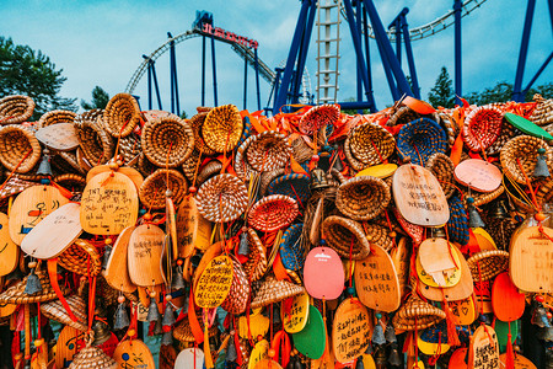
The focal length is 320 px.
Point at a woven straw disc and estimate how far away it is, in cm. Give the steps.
Position in the image: (363, 197)
Edge pixels: (336, 202), (390, 193)
Apparent span = sqrt((390 - 336)^2 + (202 - 193)^2) = 55 px
Physical span ≈ 7.8 cm
Distance from the camera = focal length * physical span / apparent span = 320 * 7.8 / 55 = 45.4 cm
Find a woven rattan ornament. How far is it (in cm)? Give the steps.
Position in the image: (167, 140)
Edge pixels: (141, 137), (193, 145)
Apparent span = sqrt((193 - 141)^2 + (145 - 137)^2) = 53 px
Physical span ≈ 7.6 cm
Distance from the camera = focal length * physical span / apparent span = 320 * 7.6 / 53 = 45.9 cm
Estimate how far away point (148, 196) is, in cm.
47.2
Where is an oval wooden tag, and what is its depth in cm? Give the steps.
Position in the image: (121, 263)
Edge pixels: (118, 289), (125, 228)
Apparent span = sqrt((125 - 118)^2 + (289 - 228)^2) = 61 px
Physical span ≈ 8.5 cm
Distance from the camera = focal length * physical span / apparent span = 320 * 8.5 / 61 = 44.6 cm
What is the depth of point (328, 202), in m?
0.487
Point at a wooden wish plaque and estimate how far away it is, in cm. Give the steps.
Position in the image: (350, 330)
Edge pixels: (347, 362), (354, 298)
Apparent span = sqrt((354 - 347)^2 + (362 - 298)^2) = 64 px
Physical span ≈ 9.7 cm
Distance from the camera = focal length * physical span / apparent span = 320 * 9.7 / 64 = 48.5 cm
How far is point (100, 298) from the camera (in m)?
0.511
